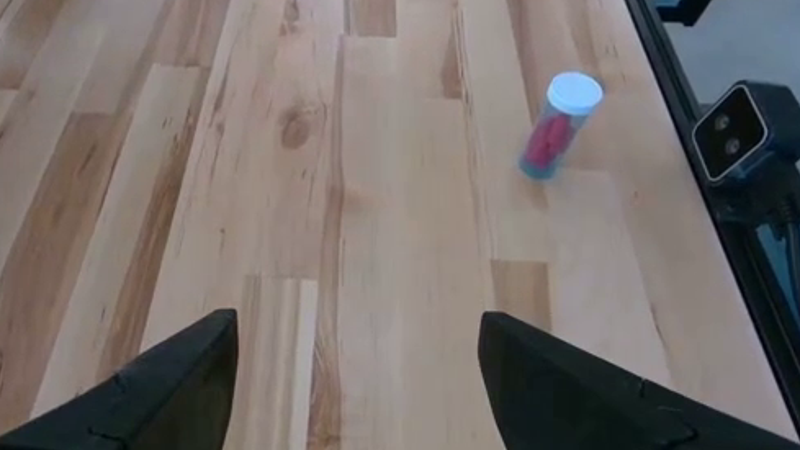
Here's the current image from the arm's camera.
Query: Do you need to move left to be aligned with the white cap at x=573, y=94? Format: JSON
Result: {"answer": false}
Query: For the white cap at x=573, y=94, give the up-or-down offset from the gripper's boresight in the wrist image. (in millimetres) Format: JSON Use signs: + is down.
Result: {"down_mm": -35}
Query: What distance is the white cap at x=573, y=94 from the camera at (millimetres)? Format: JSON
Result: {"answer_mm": 278}
